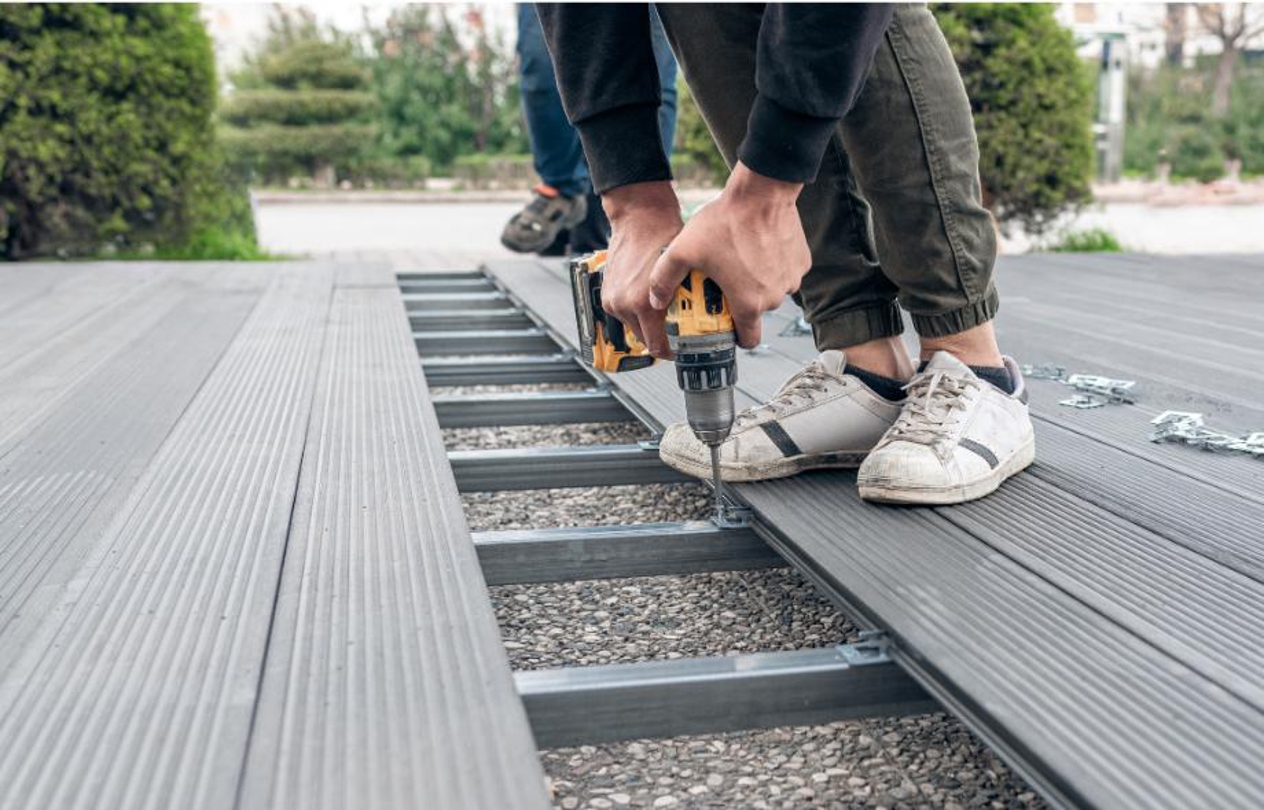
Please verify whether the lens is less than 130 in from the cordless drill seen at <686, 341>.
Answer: yes
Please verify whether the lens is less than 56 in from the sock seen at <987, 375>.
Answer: no
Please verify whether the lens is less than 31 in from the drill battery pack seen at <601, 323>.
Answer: no
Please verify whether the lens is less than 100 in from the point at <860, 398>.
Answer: yes
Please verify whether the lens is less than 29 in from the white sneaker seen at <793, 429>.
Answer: no
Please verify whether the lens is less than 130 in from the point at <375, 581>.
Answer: yes
